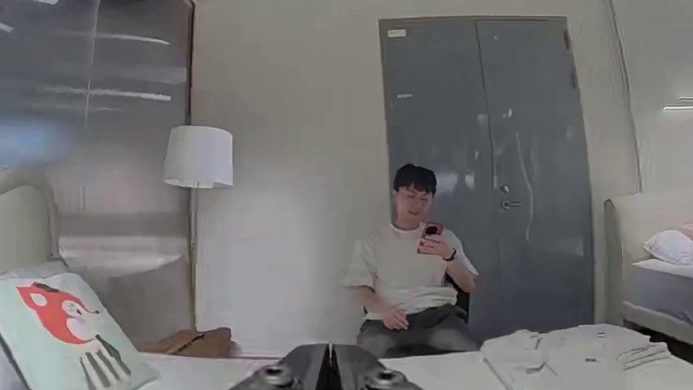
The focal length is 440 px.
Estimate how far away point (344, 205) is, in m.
2.899
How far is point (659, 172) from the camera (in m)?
2.774
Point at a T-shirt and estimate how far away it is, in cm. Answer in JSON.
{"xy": [389, 261], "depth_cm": 186.1}
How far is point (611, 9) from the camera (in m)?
2.961
